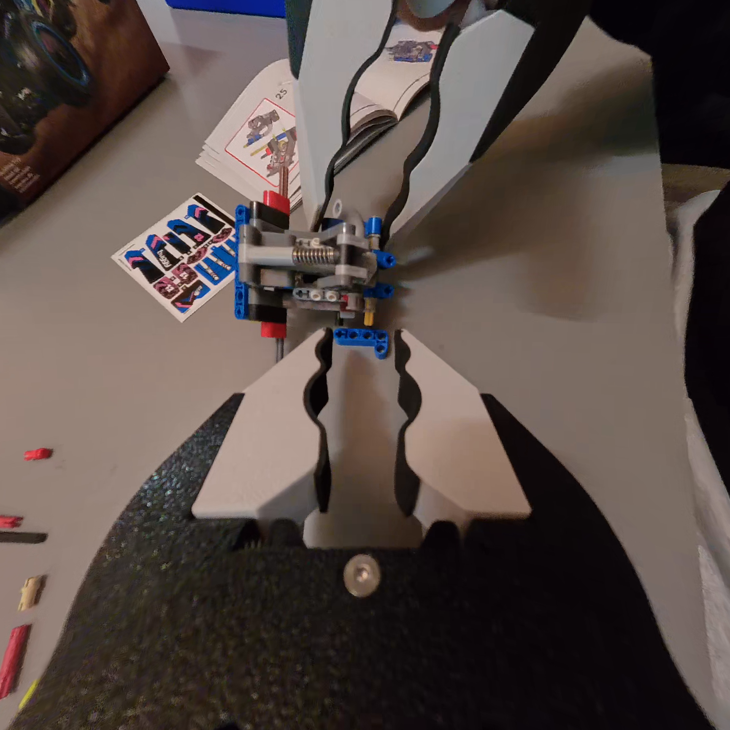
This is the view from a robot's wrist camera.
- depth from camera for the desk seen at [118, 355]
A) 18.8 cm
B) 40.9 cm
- A
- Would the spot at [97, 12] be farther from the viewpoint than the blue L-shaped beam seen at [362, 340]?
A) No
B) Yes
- B
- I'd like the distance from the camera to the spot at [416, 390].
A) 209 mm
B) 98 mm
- B
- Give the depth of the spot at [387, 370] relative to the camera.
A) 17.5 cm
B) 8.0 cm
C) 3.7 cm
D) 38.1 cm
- A
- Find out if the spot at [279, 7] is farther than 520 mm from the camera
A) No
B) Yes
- A
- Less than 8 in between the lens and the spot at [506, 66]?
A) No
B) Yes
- B
